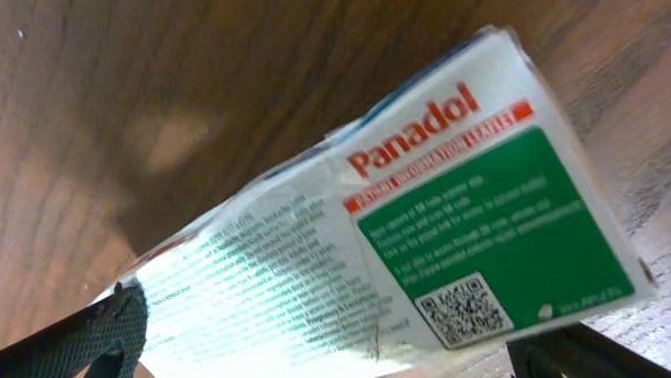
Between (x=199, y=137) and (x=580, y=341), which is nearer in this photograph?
(x=580, y=341)

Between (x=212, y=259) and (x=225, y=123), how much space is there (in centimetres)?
3.5

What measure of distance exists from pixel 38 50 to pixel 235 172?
0.061m

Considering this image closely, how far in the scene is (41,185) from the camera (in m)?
0.111

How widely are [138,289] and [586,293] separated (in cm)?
10.4

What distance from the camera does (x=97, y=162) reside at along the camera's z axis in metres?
0.104

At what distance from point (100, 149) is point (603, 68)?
0.126 m

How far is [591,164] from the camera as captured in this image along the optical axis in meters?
0.084

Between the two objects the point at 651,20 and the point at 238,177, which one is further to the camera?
the point at 238,177

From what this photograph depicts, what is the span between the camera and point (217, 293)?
0.094 metres

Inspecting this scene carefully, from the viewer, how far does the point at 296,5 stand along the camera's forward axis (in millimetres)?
79

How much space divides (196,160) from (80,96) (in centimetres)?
3.6

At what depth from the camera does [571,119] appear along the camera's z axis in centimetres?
8.0

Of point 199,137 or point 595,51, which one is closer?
point 595,51

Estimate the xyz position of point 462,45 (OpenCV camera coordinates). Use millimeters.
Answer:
(27, -30, 77)

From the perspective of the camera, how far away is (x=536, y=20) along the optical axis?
73 millimetres

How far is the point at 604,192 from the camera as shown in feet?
0.282

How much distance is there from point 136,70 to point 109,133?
0.021m

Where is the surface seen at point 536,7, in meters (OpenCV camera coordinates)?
(0.040, -0.036, 0.072)

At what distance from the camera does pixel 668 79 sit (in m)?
0.075

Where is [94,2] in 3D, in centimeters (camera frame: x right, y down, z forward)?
(-5.8, -4.5, 8.5)
